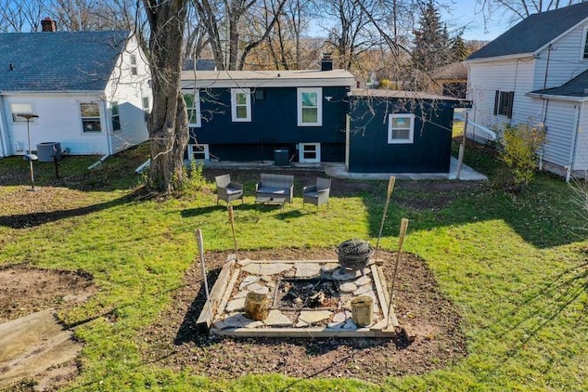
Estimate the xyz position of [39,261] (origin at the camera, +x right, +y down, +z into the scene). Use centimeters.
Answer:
(-505, 130, 882)

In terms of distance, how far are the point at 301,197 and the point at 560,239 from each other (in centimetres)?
663

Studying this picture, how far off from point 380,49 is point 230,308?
534 centimetres

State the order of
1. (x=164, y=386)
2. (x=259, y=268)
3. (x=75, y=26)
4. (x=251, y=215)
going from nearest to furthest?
(x=164, y=386), (x=259, y=268), (x=251, y=215), (x=75, y=26)

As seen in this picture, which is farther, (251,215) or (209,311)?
(251,215)

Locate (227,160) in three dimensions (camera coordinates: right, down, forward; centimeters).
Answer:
(-272, -147, 1825)

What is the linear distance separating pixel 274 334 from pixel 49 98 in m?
17.3

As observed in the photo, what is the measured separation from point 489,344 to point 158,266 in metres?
5.85

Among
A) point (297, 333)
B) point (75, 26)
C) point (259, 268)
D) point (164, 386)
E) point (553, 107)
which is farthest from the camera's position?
point (75, 26)

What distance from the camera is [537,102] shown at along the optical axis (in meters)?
16.8

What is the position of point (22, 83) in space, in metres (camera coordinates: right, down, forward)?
(-11.60, -4.82, 19.00)

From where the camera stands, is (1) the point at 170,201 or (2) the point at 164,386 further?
(1) the point at 170,201

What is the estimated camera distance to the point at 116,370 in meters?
5.47

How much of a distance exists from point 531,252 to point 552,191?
5093 millimetres

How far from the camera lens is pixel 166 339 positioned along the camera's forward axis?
6125mm

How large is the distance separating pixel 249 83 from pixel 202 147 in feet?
11.1

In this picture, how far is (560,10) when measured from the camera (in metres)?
19.8

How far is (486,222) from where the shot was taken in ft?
35.3

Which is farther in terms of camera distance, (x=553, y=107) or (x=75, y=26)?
(x=75, y=26)

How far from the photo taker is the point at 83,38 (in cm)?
2112

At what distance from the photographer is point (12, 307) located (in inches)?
280

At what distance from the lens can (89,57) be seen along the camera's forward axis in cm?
2023

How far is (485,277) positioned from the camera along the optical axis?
787 cm
